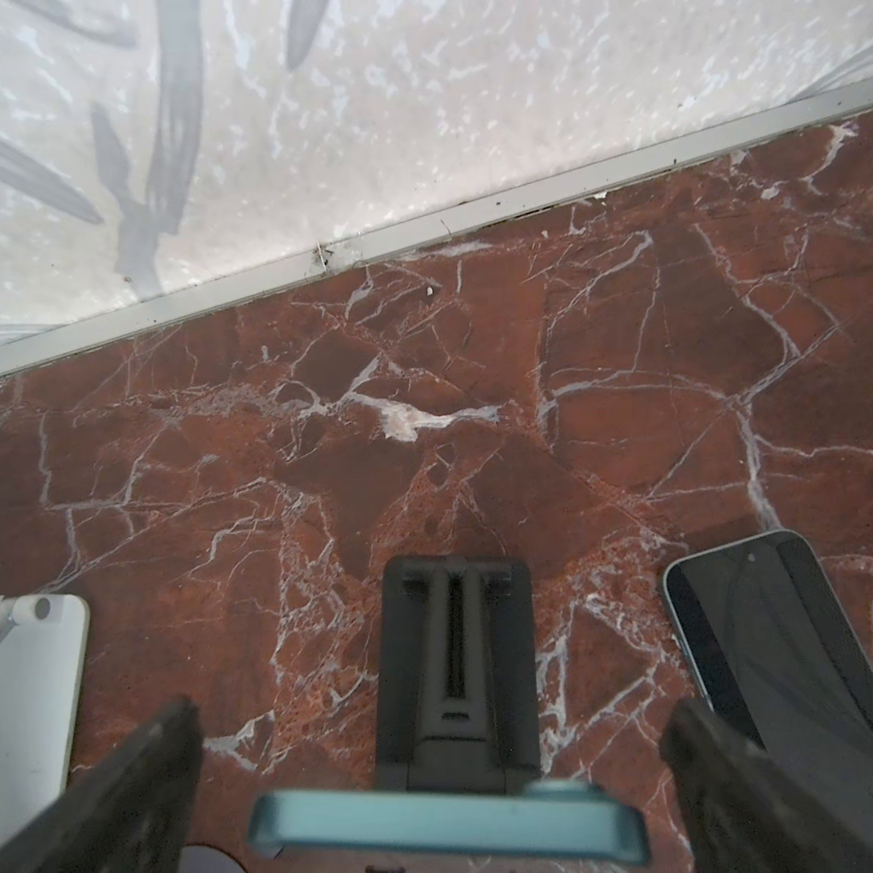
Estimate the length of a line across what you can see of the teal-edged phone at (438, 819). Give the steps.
True size ≈ 6.5 cm
Edges: (253, 812), (644, 827)
Size in pixels = √((644 - 253)² + (827 - 812)²) = 391 px
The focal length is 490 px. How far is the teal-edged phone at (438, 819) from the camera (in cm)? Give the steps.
Distance = focal length · true size / size in pixels = 490 · 6.5 / 391 = 8.1 cm
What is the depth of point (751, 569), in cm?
22.6
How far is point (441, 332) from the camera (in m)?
0.287
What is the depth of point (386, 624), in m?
0.230
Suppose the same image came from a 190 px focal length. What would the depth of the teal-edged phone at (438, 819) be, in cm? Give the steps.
Distance = focal length · true size / size in pixels = 190 · 6.5 / 391 = 3.2 cm
